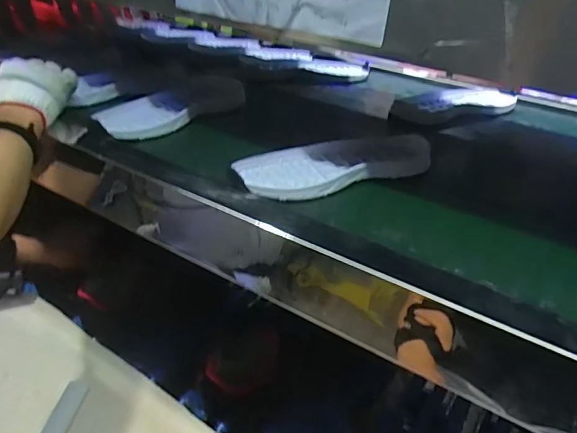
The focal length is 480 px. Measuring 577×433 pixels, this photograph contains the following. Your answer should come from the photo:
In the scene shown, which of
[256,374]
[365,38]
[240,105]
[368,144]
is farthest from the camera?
[240,105]

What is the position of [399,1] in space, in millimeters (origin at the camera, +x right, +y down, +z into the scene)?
(98, -189, 425)

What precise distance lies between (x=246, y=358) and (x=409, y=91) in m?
0.582

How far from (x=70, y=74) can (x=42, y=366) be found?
0.433 m

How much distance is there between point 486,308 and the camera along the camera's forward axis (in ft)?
1.285

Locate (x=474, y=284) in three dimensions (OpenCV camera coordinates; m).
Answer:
(0.163, 0.059, 0.422)

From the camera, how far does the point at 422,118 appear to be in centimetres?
79.4

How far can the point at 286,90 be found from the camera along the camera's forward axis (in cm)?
82.6

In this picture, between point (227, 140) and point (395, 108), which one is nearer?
point (227, 140)

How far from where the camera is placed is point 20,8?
103.7cm

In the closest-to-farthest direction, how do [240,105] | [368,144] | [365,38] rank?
[365,38]
[368,144]
[240,105]

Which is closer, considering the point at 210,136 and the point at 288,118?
the point at 210,136

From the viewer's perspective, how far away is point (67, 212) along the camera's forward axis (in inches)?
32.92

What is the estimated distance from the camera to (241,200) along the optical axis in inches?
19.99

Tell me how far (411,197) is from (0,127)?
0.474 metres

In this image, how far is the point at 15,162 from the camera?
515mm

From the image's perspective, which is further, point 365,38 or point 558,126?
point 558,126

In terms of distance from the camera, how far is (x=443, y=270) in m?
0.442

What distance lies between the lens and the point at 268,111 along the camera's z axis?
76.4 cm

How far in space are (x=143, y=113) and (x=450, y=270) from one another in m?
0.471

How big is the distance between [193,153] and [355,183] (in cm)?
20.9

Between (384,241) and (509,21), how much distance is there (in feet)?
0.723

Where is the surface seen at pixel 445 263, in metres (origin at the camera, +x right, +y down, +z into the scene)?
(0.150, 0.045, 0.459)
